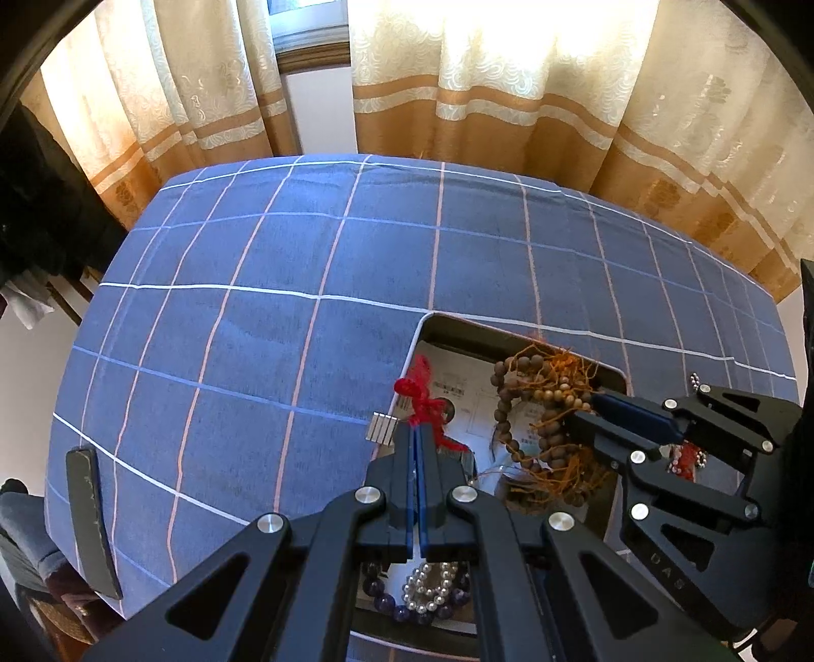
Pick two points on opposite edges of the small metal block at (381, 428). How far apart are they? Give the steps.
True span ≈ 1.7 cm
Edges: (378, 444), (385, 414)
Apparent span = √((385 - 378)² + (444 - 414)²) = 31 px
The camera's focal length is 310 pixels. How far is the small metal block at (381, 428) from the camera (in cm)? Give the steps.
Distance from the camera = focal length · true span / apparent span = 310 · 1.7 / 31 = 17.0 cm
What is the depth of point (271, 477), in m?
0.190
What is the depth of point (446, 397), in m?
0.218
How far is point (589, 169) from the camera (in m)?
0.542
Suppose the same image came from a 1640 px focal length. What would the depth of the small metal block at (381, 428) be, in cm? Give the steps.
Distance from the camera = focal length · true span / apparent span = 1640 · 1.7 / 31 = 89.9 cm
